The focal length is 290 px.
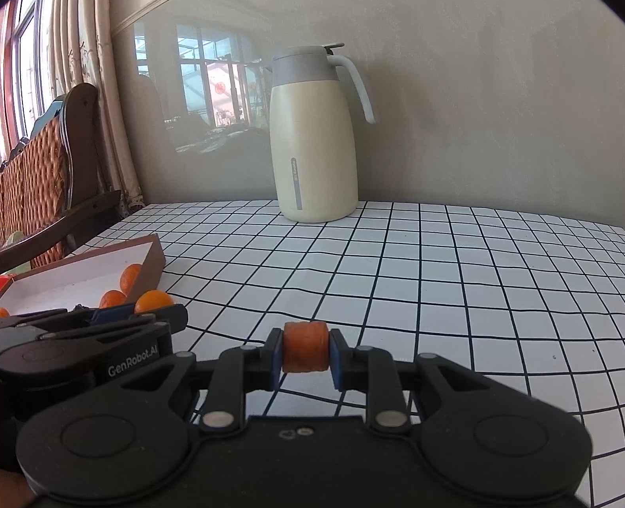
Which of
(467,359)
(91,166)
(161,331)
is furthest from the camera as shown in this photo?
(91,166)

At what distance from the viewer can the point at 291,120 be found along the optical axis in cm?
38.6

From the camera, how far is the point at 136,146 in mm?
666

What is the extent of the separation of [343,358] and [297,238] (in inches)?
12.65

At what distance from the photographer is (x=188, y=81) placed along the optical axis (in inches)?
21.14

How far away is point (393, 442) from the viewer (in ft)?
0.16

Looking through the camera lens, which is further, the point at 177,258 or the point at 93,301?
the point at 177,258

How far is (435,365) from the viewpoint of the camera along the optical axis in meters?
0.08

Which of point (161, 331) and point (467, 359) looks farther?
point (467, 359)

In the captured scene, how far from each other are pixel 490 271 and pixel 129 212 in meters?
0.86

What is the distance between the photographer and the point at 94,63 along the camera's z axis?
0.51 meters

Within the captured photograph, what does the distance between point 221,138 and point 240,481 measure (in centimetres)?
64.3

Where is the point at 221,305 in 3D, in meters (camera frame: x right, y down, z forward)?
(-0.094, 0.053, 0.292)

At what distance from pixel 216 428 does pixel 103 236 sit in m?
0.66

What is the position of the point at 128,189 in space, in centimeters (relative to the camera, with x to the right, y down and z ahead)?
(-50.6, -18.5, 68.7)

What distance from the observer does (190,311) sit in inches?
11.26

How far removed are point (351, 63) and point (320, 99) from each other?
0.227ft

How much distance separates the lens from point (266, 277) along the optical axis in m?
0.33

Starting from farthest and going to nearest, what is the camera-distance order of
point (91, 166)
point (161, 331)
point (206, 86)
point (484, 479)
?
1. point (91, 166)
2. point (206, 86)
3. point (161, 331)
4. point (484, 479)

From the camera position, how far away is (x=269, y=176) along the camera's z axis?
0.59 meters

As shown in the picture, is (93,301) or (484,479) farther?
(93,301)

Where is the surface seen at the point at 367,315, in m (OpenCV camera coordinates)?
(0.049, 0.055, 0.257)

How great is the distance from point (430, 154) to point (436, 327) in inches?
13.68
